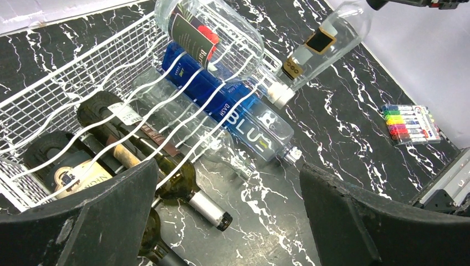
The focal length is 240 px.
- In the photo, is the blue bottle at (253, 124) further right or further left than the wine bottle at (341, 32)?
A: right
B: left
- B
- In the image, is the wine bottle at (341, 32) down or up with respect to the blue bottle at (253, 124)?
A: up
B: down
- A
